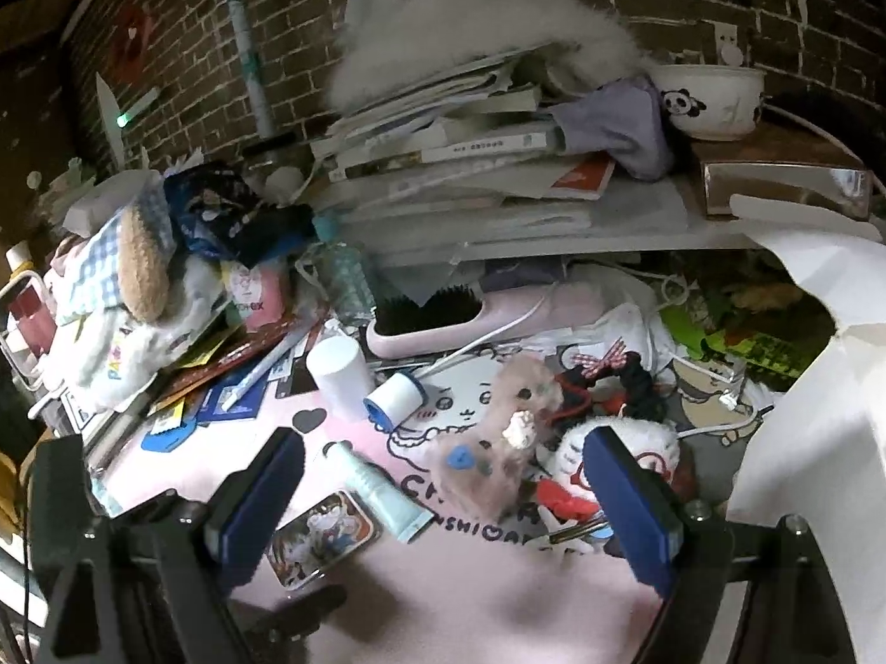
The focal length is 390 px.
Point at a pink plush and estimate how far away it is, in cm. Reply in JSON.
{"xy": [497, 452], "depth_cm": 19.9}
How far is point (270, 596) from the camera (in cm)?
17.0
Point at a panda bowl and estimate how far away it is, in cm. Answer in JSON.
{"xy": [710, 103], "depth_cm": 21.1}
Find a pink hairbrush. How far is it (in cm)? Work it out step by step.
Location: (446, 318)
Endpoints: (366, 334), (599, 293)
Size in pixels = sqrt((599 - 366)**2 + (334 - 293)**2) = 237 px
Actual size ~ 19.4 cm
Distance from the camera = focal length * actual size / size in pixels = 390 * 19.4 / 237 = 31.9 cm
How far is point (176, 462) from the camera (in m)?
0.261
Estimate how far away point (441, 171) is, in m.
0.332
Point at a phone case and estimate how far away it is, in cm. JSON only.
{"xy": [322, 534], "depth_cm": 20.3}
